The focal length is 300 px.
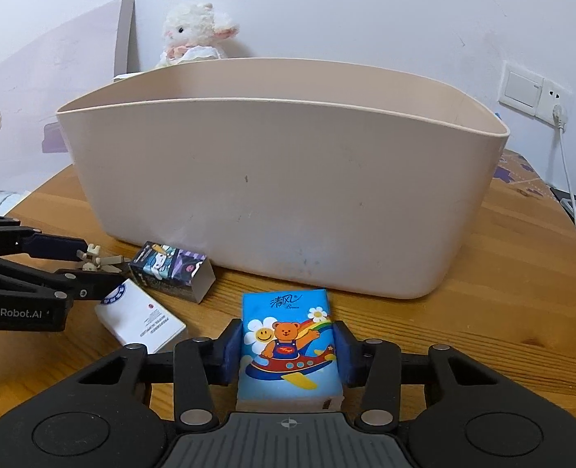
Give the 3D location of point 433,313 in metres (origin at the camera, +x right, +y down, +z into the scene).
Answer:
(0.095, 0.050, 0.179)

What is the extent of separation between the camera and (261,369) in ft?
0.370

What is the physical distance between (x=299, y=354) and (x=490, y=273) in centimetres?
18.4

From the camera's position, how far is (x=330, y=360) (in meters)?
0.116

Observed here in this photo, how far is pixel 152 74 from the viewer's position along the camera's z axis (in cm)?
26.8

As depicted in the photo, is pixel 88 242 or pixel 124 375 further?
pixel 88 242

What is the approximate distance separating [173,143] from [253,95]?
0.668ft

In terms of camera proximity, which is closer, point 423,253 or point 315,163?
point 315,163

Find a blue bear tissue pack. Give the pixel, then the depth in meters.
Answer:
[289,347], 0.121 meters

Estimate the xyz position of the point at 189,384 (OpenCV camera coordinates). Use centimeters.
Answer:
(-2.5, 3.8, 6.8)

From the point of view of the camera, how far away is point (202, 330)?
16.8 centimetres

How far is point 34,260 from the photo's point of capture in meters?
0.212

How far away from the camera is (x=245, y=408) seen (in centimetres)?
10.1

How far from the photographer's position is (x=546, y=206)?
310 mm

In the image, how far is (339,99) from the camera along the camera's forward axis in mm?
289

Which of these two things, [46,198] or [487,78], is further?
[487,78]

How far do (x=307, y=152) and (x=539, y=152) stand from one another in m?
0.628

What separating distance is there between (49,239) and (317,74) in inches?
11.16

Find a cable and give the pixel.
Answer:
(557, 113)
